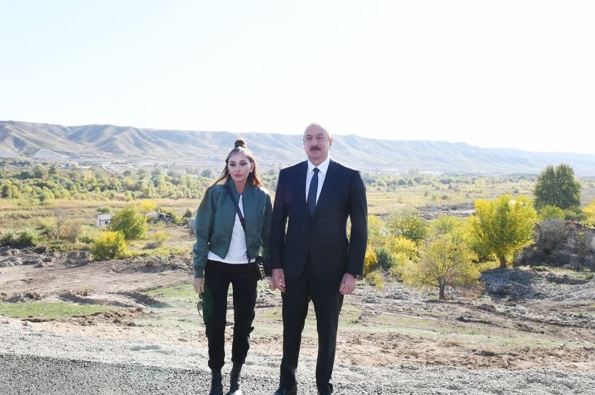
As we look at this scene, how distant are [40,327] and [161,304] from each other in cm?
1167

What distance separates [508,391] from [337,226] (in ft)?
9.52

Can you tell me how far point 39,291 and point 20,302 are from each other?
18.1 feet

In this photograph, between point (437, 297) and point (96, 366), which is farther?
point (437, 297)

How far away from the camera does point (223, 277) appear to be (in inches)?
200

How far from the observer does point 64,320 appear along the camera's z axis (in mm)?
13466

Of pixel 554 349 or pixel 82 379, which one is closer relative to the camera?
pixel 82 379

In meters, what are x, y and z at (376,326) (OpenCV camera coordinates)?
(2.86, 4.68, 17.22)

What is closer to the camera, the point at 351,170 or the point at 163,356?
the point at 351,170

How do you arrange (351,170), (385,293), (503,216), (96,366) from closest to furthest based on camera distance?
(351,170), (96,366), (385,293), (503,216)

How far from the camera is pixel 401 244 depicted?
134 ft

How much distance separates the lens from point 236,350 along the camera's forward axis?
207 inches

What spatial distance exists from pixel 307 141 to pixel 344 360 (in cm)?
492

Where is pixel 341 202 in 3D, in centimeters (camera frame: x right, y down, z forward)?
(46, 6, 493)

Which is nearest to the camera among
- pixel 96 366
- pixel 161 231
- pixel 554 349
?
pixel 96 366

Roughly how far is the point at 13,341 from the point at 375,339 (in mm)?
8728

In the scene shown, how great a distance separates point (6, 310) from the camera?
640 inches

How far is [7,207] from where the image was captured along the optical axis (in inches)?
2920

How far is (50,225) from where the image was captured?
54.8 metres

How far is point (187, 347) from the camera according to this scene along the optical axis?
26.1ft

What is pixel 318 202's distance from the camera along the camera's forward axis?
4.93 meters

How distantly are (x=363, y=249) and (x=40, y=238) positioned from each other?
53.3m

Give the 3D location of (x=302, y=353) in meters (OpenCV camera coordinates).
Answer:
(0.08, 2.90, 8.75)
